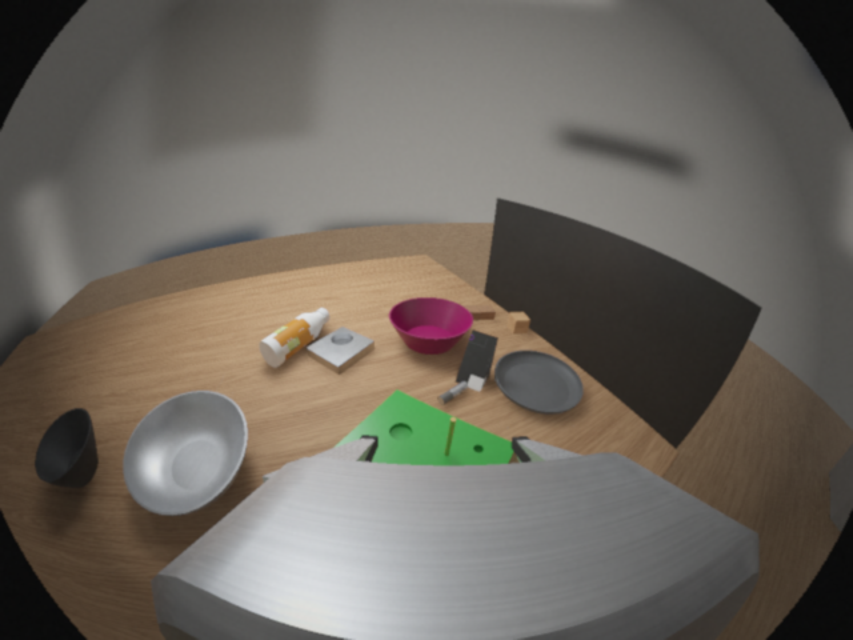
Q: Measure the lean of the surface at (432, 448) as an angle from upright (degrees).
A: 90°
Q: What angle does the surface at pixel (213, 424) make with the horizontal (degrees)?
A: 34°
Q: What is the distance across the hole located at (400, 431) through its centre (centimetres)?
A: 2.8 cm
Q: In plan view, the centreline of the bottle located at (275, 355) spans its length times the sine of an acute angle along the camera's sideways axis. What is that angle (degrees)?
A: 21°
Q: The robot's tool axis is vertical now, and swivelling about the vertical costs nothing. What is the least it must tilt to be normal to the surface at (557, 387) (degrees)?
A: 0°
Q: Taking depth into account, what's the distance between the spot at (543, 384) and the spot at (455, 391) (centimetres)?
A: 15.1 cm
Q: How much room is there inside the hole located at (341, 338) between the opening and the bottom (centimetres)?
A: 1.3 cm
